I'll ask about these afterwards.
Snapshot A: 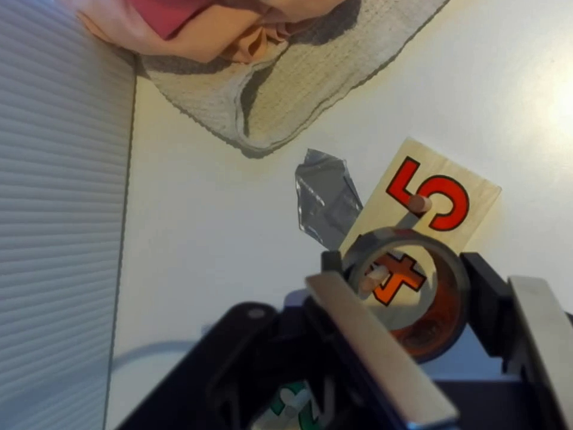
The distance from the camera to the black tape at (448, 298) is 15.9 cm.
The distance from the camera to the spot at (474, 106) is 22.0 cm.
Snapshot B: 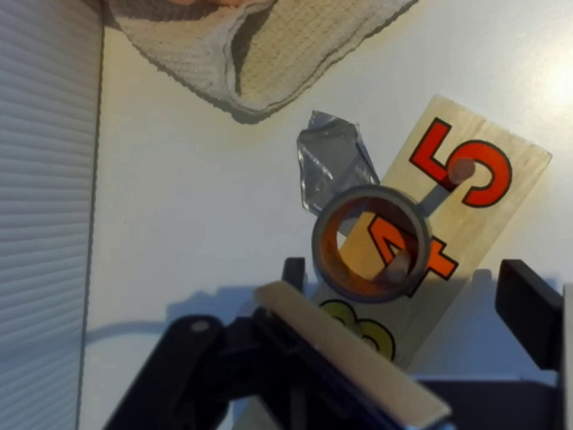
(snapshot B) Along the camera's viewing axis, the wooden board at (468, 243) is 18.3 cm out.
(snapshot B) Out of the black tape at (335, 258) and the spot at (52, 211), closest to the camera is the black tape at (335, 258).
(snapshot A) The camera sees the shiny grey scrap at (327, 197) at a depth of 24.7 cm.
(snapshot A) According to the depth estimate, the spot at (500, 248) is 21.4 cm from the camera.
